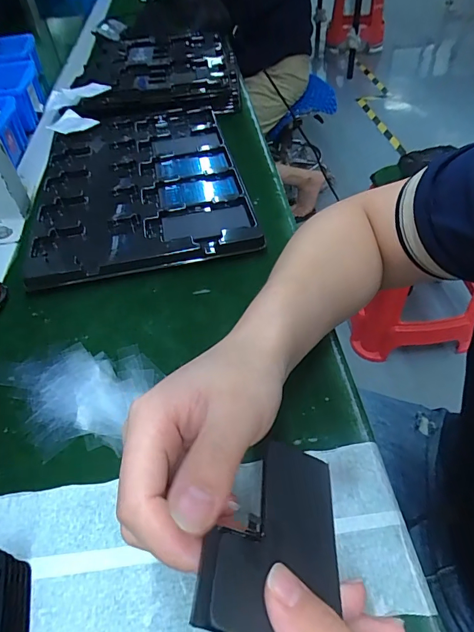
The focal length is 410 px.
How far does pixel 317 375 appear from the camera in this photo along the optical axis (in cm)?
30.9

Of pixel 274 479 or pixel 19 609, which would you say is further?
pixel 19 609

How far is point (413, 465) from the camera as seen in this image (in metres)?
0.468

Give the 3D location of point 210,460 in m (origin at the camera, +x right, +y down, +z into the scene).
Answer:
(-0.009, 0.051, 0.144)

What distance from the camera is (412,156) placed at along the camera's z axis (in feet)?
3.299

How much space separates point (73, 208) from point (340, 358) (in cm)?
33.1

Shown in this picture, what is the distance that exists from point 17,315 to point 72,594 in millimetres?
233

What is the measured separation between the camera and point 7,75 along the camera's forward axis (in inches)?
25.18

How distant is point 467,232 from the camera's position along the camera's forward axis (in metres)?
0.258

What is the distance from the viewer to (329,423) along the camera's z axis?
28.3cm

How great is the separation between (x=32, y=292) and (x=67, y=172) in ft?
0.618

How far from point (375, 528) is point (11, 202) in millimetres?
452

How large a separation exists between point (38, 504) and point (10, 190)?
12.92 inches

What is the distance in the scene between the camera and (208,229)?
1.338 ft

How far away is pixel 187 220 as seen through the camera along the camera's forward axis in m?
0.421

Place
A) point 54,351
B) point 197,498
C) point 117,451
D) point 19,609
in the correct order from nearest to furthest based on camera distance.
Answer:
point 197,498 < point 19,609 < point 117,451 < point 54,351

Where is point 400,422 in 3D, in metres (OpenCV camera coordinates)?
(0.203, 0.133, 0.507)

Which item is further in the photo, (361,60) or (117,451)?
(361,60)

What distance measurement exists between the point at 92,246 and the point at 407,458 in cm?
42.0

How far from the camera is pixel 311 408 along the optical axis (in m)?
0.291

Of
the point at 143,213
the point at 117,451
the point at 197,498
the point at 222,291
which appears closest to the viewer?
the point at 197,498

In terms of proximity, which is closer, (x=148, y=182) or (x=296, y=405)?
(x=296, y=405)

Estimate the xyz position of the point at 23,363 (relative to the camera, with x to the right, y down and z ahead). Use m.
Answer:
(-0.173, 0.038, 0.331)
